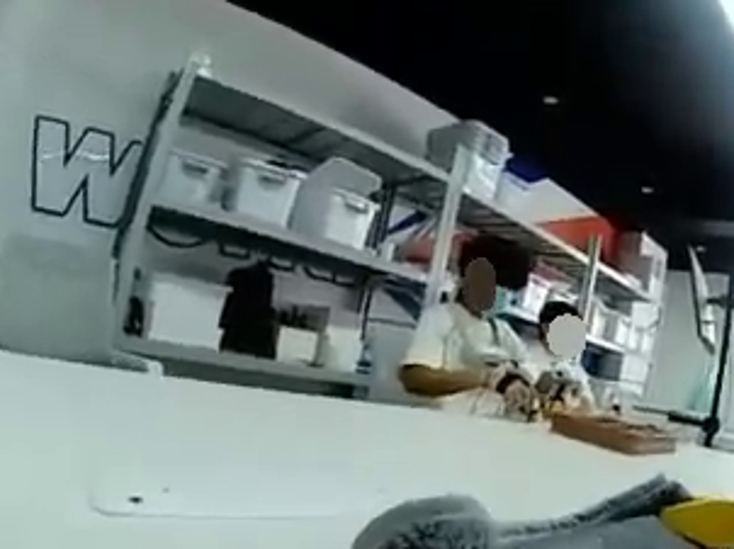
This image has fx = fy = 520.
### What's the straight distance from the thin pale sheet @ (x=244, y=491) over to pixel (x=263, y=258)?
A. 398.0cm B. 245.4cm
B.

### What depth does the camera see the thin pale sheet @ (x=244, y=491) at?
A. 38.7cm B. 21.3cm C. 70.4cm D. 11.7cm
A.

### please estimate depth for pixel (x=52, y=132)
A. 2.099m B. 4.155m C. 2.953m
A.

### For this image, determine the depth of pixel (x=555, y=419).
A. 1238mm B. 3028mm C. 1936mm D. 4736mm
A.

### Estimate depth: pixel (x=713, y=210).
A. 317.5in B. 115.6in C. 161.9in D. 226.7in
C.

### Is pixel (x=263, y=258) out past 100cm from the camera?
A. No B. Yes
B.

